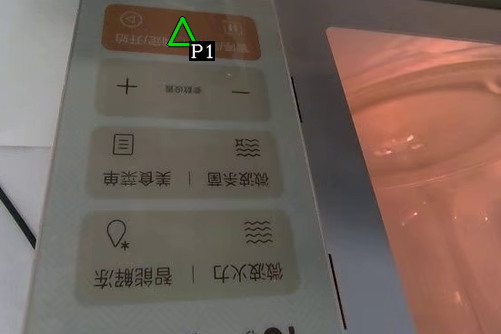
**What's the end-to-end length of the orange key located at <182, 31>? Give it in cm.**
5.8 centimeters

